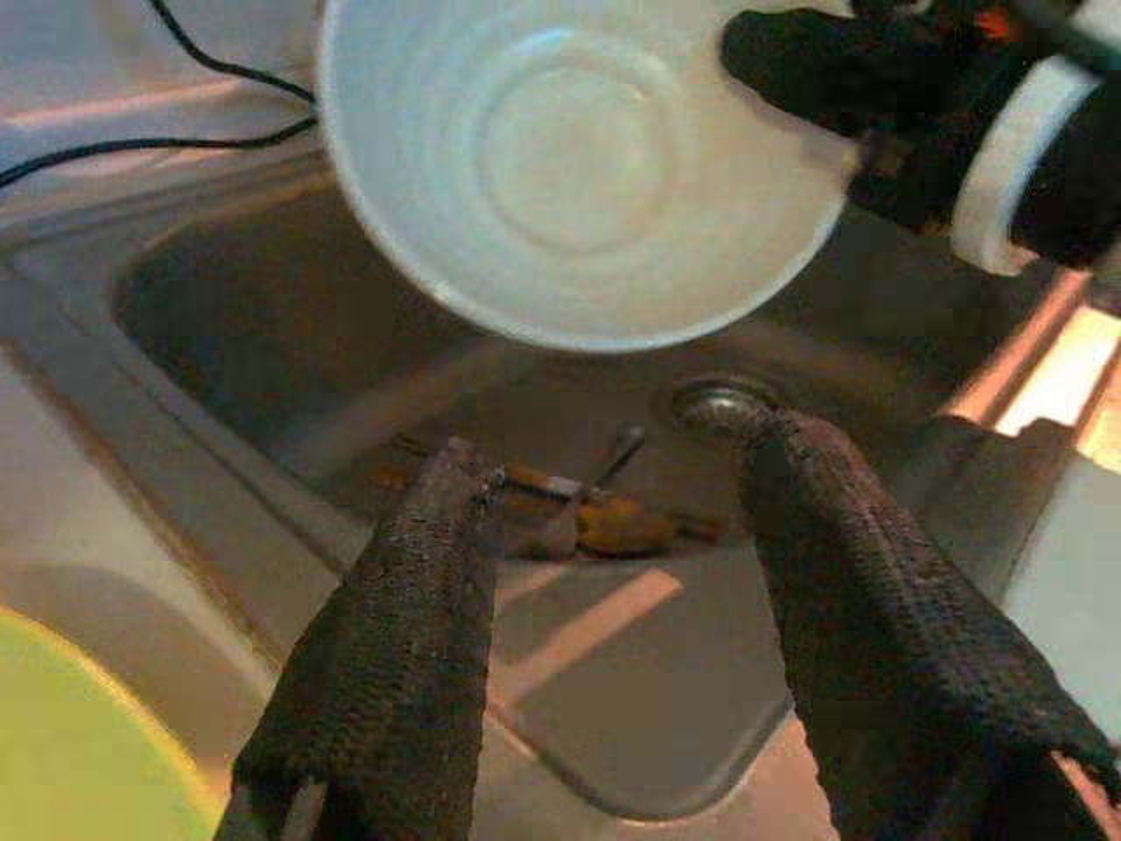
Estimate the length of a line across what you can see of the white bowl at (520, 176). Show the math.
Physical size ≈ 15.9 cm
Opposite edges: (340, 176), (850, 176)
Apparent size = 850 − 340 = 510 px
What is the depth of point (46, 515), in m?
0.197
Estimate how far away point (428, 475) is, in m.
0.091
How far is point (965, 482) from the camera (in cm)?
19.5
